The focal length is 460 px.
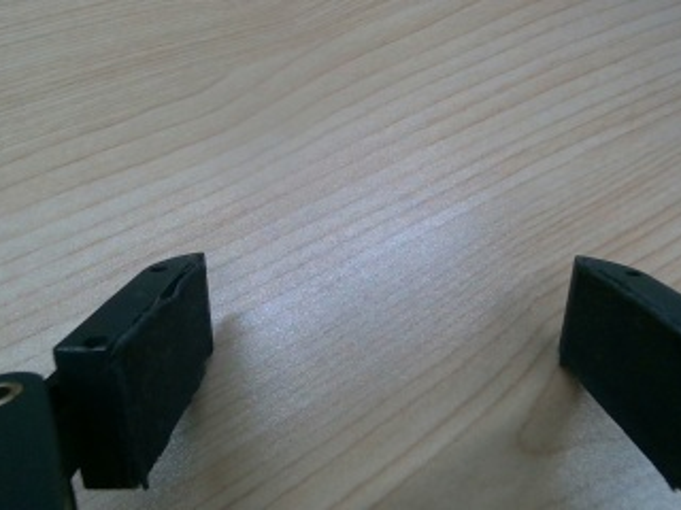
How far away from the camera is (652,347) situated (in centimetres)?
6.7

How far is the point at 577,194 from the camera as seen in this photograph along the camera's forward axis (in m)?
0.127

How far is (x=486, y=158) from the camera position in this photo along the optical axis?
0.132 m

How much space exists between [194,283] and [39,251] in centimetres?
6.2

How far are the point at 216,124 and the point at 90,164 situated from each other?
37mm

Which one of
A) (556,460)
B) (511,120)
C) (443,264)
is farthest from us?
(511,120)

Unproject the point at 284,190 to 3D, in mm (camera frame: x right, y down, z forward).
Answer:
(-15, -18, 127)

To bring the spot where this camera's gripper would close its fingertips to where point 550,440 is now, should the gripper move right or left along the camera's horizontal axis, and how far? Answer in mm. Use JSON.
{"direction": "right", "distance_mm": 35}

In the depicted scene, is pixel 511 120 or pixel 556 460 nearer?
pixel 556 460

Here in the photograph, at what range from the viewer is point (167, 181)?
0.128 metres

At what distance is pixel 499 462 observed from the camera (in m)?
0.097

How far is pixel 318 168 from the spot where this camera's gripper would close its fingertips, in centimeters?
3.9

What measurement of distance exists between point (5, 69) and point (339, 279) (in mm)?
130

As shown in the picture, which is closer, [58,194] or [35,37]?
[58,194]

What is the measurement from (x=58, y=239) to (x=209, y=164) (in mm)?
44

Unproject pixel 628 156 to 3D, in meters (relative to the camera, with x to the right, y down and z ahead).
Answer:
(0.083, -0.029, 0.133)

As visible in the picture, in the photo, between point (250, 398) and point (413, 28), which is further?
point (413, 28)

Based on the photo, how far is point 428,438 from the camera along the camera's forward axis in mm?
99

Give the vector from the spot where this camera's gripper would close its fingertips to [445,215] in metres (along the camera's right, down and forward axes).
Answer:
(0.018, -0.018, 0.010)

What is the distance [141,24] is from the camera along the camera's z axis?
0.515ft

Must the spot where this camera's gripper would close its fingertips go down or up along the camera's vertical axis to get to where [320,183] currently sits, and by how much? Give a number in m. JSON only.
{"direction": "up", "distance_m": 0.027}

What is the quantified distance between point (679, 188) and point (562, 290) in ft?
0.164

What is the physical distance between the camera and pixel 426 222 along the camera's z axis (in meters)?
0.123

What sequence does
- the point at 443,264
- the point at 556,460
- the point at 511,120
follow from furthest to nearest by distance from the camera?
1. the point at 511,120
2. the point at 443,264
3. the point at 556,460

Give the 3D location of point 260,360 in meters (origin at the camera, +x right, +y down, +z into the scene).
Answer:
(-0.018, 0.024, 0.106)

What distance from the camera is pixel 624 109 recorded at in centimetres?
14.1
